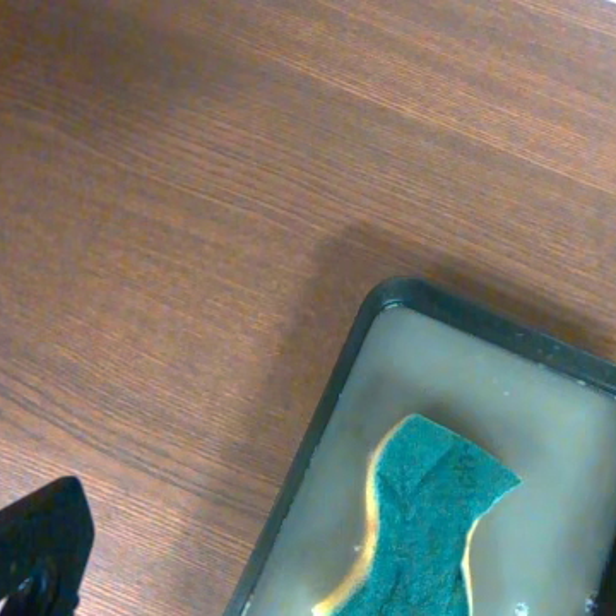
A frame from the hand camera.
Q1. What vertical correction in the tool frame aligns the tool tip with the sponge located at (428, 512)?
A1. down 5.6 inches

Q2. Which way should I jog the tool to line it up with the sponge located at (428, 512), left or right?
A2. right

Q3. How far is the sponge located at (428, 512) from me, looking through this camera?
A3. 11.0 inches

